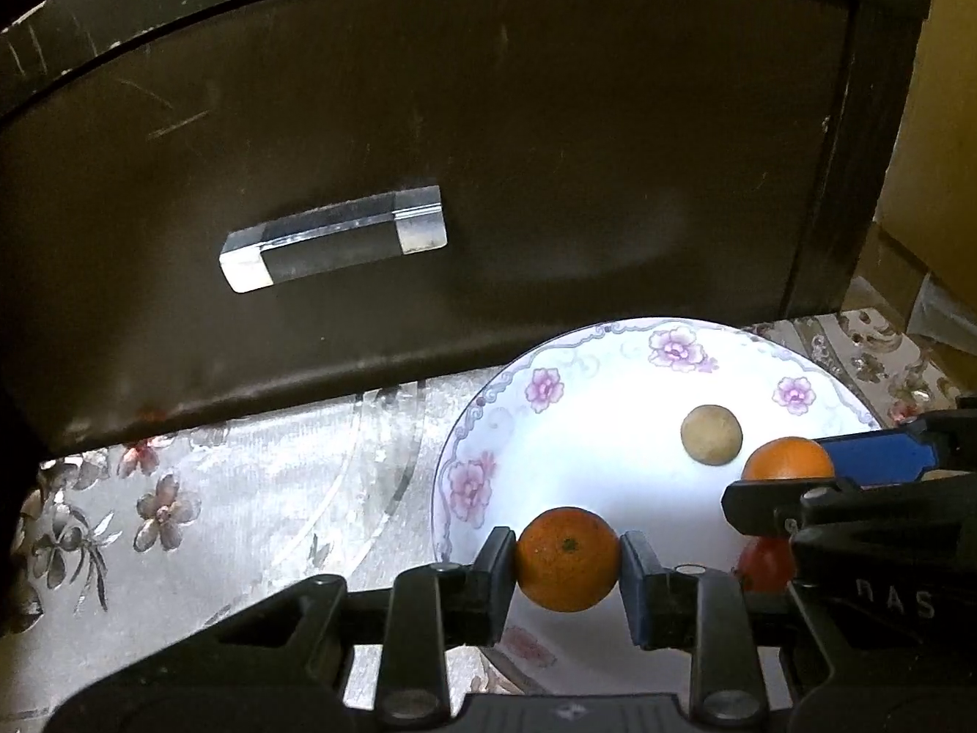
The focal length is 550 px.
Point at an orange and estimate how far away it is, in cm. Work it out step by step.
Pixel: (566, 553)
Edges: (567, 506), (567, 611)
Size in pixels = 611 - 506 = 105 px
Real size ~ 2.8 cm
Distance = focal length * real size / size in pixels = 550 * 2.8 / 105 = 14.7 cm
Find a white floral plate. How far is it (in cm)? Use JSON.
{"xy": [579, 424], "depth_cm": 23.4}
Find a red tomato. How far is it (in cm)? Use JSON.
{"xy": [767, 566], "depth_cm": 16.9}
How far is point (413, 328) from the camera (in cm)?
24.3
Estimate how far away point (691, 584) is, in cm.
10.4
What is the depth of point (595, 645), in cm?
17.3
